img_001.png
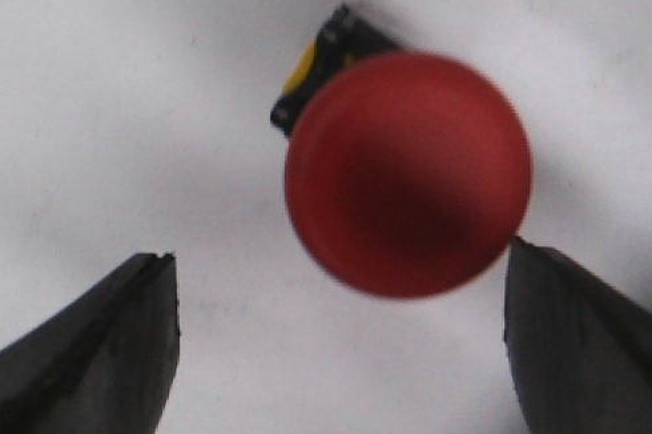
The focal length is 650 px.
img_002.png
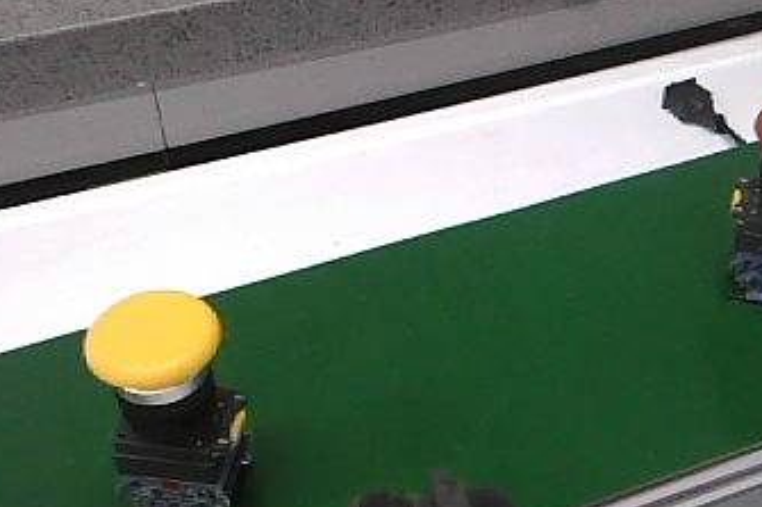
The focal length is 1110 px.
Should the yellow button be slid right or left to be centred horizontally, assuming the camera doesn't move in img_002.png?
Right.
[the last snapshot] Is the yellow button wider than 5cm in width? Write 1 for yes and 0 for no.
0
